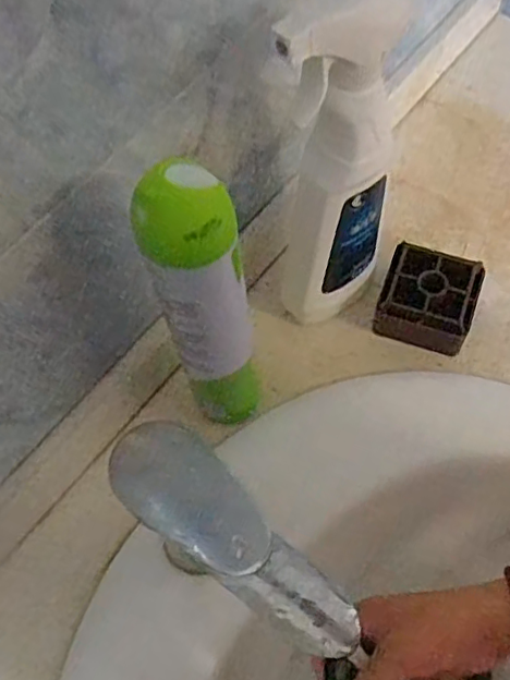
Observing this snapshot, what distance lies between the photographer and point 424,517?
0.514 meters

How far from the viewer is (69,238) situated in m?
0.390

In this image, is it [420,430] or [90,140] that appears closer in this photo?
[90,140]

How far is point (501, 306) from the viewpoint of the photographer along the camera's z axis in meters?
0.564

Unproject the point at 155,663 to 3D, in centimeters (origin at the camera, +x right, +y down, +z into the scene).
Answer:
(-6.4, 20.8, 40.7)

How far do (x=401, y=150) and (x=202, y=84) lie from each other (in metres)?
0.326

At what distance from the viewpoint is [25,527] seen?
48.1 cm

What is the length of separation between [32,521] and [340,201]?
32.2 centimetres

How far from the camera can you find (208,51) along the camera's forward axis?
412 millimetres

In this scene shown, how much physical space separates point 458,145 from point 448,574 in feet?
1.430

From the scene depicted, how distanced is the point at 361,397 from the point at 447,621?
19.7cm

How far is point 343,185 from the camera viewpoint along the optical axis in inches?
17.62

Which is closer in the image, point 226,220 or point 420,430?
point 226,220

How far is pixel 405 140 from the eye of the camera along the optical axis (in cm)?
69.4

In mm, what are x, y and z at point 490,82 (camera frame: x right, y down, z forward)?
(267, -287, 733)

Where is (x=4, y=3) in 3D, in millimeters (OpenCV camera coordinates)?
(-100, -135, 291)

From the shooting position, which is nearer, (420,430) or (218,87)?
(218,87)

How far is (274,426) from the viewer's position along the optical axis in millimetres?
526

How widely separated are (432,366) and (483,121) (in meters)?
0.312

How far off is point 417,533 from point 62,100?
1.305ft

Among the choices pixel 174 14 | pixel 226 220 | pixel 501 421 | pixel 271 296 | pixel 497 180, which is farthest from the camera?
pixel 497 180

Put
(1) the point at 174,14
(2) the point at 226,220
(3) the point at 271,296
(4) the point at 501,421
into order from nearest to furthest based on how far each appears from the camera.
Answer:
(2) the point at 226,220 < (1) the point at 174,14 < (4) the point at 501,421 < (3) the point at 271,296

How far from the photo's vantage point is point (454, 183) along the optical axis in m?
0.654
